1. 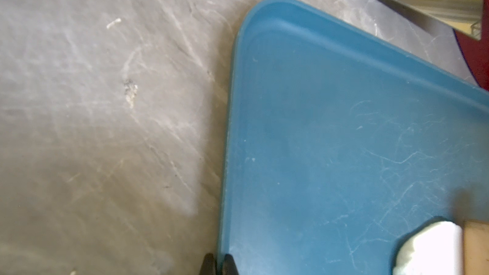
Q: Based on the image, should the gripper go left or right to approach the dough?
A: right
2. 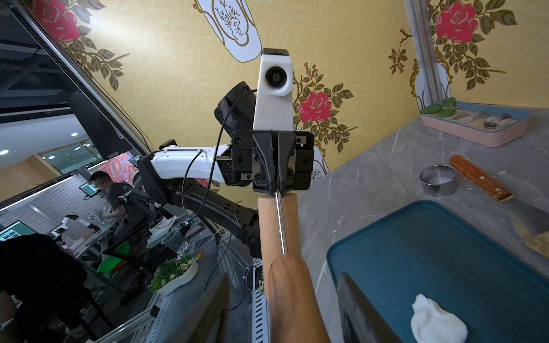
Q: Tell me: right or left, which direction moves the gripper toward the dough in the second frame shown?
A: right
